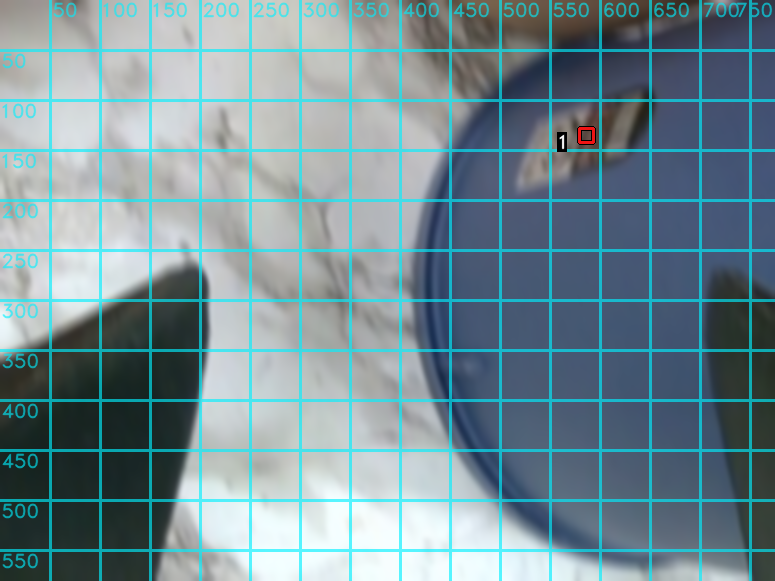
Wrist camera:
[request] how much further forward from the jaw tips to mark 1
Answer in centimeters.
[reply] 13.7 cm.
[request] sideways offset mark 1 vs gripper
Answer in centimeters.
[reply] Right: 3.8 cm.
